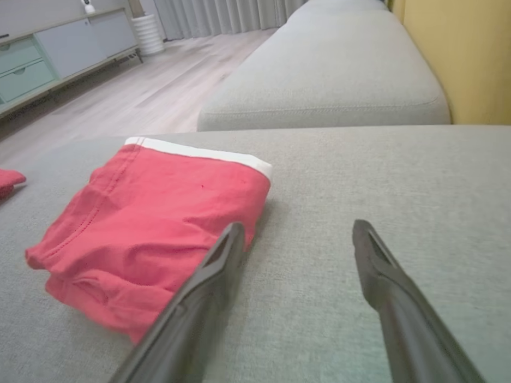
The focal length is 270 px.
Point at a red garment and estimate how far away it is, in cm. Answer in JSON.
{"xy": [131, 237], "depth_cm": 17.8}
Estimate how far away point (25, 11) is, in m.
1.961
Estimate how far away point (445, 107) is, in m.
0.534
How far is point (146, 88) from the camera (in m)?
2.019
